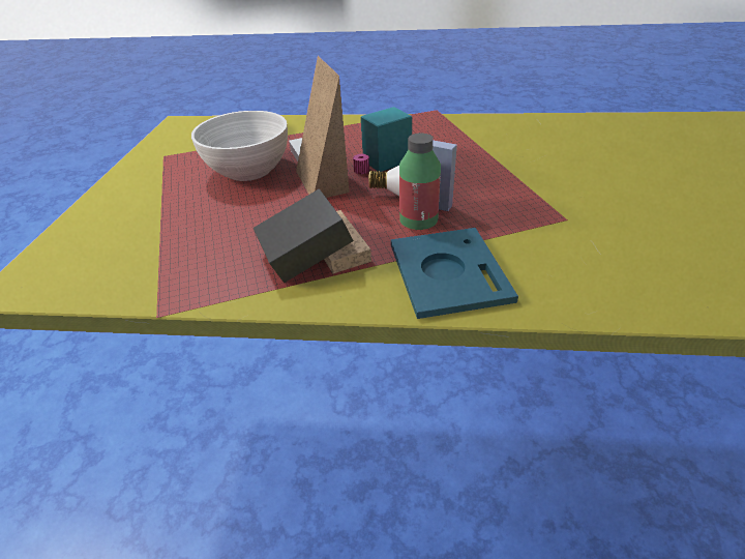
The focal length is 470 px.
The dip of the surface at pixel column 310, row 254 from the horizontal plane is 90 deg.
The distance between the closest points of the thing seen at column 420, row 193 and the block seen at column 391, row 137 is 119 millimeters.
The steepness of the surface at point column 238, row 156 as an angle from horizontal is 83 deg.
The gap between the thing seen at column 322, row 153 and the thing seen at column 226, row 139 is 22 millimeters.
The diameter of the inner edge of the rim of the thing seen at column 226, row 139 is 138 millimeters.
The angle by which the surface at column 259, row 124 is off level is 77 deg.
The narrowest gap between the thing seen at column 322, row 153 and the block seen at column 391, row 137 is 53 millimeters.
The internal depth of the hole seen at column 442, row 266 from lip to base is 9 millimeters.
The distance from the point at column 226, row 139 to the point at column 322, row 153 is 229 millimeters.
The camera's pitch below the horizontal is 40 deg.
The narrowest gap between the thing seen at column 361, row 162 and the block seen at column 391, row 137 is 5 millimeters.
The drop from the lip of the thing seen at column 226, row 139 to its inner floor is 68 millimeters.
